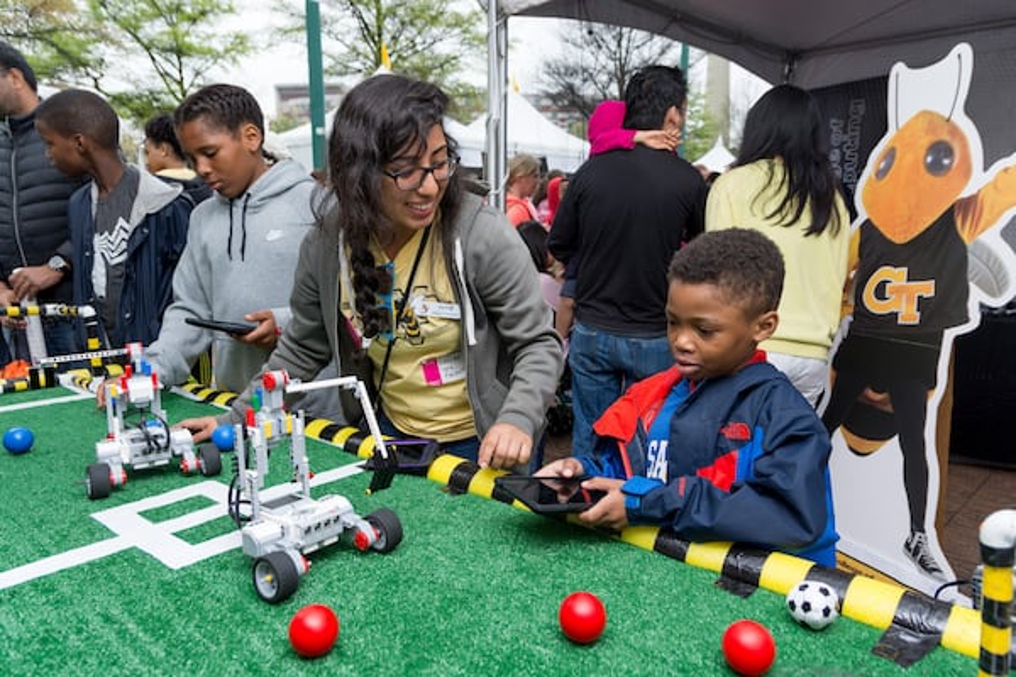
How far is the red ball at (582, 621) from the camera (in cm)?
104.0
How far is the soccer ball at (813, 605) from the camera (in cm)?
109.4
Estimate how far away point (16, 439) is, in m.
1.946
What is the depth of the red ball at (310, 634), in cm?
101.7
